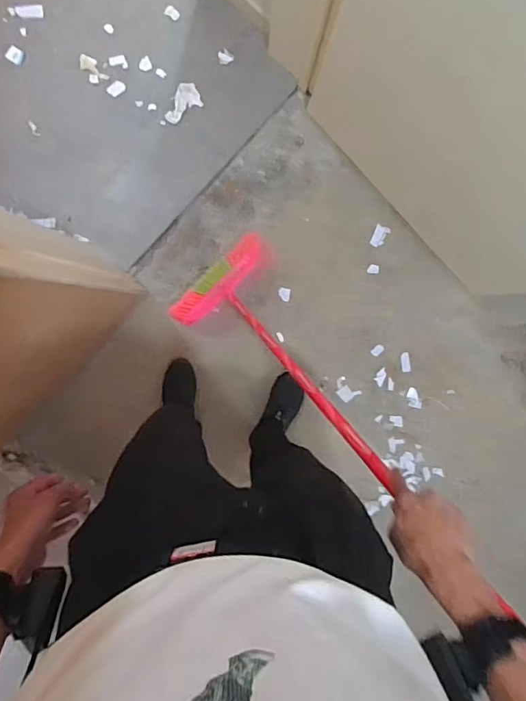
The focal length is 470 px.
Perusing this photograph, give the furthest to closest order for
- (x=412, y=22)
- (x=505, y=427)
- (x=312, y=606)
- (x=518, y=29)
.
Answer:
(x=505, y=427)
(x=412, y=22)
(x=518, y=29)
(x=312, y=606)

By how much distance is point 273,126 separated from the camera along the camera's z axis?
53.78 inches

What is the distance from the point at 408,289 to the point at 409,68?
64.1 cm

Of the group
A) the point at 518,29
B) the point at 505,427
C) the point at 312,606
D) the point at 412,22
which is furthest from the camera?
the point at 505,427

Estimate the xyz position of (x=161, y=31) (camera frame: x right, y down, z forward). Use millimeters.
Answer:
(-307, -973, 1310)

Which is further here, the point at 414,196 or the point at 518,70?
the point at 414,196

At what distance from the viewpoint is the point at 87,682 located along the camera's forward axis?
319 mm

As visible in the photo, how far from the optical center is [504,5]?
928 mm

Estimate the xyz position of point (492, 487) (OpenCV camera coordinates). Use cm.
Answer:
(74.9, 43.2, 155.8)

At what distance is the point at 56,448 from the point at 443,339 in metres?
1.19

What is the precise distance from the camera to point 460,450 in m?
1.54

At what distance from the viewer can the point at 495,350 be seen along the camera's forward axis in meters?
1.47

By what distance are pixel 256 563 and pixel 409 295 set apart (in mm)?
1187

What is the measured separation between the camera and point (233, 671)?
12.10 inches

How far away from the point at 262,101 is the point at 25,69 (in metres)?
0.71

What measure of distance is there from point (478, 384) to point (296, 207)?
814 mm

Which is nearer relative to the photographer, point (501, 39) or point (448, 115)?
point (501, 39)

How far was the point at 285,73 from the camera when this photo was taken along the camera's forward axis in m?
1.34

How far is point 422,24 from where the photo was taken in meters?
1.08

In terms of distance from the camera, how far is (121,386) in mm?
1407

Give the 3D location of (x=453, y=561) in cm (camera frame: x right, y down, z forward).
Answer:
(20.7, 22.1, 53.0)

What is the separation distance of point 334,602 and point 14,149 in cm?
148.4

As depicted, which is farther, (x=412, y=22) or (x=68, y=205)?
(x=68, y=205)
